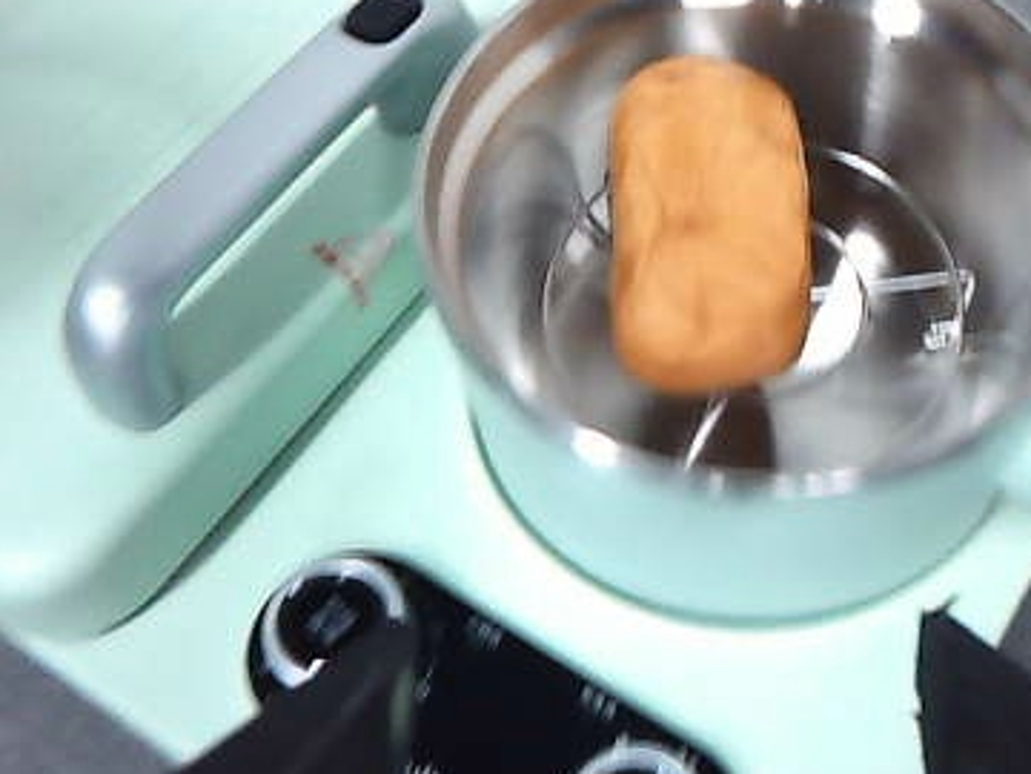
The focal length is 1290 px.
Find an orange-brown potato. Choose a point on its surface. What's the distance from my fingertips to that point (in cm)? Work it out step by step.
Where the fingertips would meet: at (671, 658), depth ~ 12.3 cm
Orange-brown potato: at (711, 187), depth ~ 29.4 cm
Ahead = object depth - fingertip depth = 29.4 - 12.3 = 17.1 cm
Right of the fingertips ~ 1.0 cm
Down from the fingertips ~ -6.6 cm
Distance = sqrt(ahead**2 + right**2 + down**2) = sqrt(17.1**2 + 1.0**2 + (-6.6)**2) = 18.4 cm
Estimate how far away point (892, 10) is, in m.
0.318
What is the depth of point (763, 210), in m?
0.290
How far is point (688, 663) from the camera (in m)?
0.320
